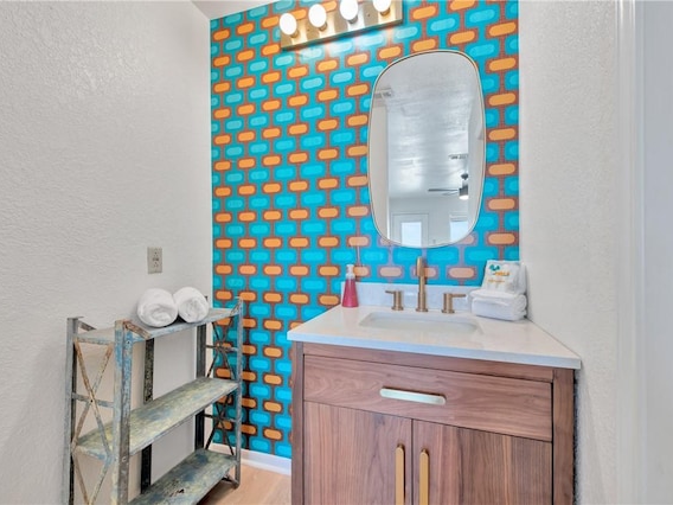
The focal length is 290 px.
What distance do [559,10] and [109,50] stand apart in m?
1.50

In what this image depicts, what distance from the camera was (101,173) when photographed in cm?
110

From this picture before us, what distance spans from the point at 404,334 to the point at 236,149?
129 cm

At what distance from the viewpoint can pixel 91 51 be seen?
1072mm

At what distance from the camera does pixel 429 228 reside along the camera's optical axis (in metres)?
1.29

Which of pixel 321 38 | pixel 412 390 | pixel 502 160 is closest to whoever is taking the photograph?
pixel 412 390

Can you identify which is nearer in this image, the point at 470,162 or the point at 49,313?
the point at 49,313

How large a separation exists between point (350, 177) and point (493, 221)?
650 millimetres

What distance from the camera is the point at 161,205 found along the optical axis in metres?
1.35

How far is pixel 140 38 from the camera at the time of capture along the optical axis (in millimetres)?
1252

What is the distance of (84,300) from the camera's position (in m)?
1.05

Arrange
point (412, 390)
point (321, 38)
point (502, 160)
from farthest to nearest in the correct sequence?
1. point (321, 38)
2. point (502, 160)
3. point (412, 390)

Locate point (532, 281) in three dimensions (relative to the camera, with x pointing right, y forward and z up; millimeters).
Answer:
(690, 1011, -102)

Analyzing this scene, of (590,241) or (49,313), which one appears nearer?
(590,241)

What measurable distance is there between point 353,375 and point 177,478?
3.25 feet

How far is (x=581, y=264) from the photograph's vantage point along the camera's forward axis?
0.64 m

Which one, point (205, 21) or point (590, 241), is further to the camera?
point (205, 21)

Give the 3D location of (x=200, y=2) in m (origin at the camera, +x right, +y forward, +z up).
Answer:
(-0.69, 1.51, 1.27)

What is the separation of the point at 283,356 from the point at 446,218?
1.03 m

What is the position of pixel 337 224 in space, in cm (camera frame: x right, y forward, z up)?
(1, 140, 13)

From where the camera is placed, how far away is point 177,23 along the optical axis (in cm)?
143

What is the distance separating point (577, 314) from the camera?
0.67 meters

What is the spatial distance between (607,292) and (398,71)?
1198 mm
